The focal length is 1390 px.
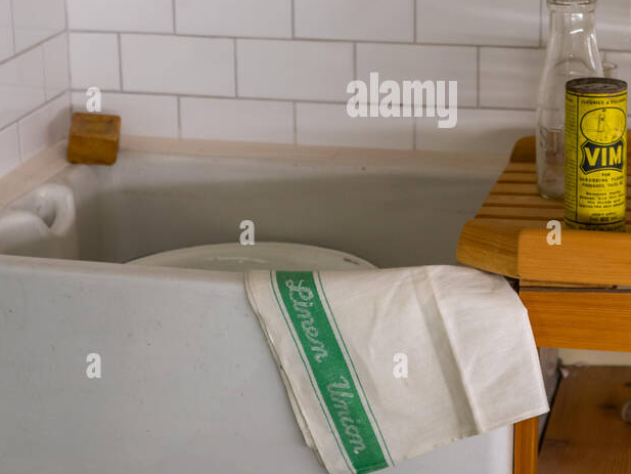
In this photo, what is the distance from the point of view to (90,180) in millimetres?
2256

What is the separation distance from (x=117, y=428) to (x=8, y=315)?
7.8 inches

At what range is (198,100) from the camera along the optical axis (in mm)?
2302

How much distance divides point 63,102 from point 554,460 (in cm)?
99

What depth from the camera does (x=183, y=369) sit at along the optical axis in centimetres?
175

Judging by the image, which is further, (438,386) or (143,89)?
(143,89)

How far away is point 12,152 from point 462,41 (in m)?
0.72

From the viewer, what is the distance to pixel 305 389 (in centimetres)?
169

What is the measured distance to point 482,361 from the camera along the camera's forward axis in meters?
1.63

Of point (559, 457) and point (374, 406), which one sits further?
point (559, 457)

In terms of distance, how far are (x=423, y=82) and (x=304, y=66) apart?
0.20 metres

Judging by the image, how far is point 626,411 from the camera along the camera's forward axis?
210 centimetres

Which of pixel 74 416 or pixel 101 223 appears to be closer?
pixel 74 416

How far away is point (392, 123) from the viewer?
222 cm

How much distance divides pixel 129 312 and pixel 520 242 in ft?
1.62

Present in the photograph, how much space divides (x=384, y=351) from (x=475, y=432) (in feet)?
0.47

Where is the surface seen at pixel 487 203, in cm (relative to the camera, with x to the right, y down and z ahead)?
(23, -4, 183)

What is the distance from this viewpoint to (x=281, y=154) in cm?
224

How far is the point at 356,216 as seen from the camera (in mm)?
2200

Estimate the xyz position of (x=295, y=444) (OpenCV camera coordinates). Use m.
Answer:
(-0.02, 0.26, 1.74)

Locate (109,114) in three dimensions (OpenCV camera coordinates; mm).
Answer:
(-345, -207, 2348)
